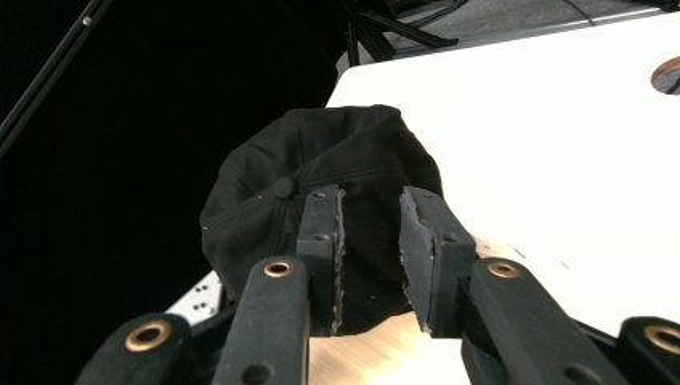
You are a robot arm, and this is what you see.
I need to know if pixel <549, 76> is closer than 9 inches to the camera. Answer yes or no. No
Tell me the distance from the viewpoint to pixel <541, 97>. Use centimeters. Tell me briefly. Pixel <541, 97> lies at roughly 42.9 centimeters from the camera.
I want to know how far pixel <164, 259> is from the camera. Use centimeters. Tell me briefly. Pixel <164, 259> lies at roughly 126.3 centimeters from the camera.
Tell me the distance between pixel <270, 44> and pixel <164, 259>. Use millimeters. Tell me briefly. The vector from pixel <270, 44> to pixel <164, 259> has a length of 932 millimeters.
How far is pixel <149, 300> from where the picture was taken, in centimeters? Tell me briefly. From where the picture was taken, pixel <149, 300> is about 126.2 centimeters away.
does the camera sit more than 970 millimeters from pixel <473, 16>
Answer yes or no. Yes
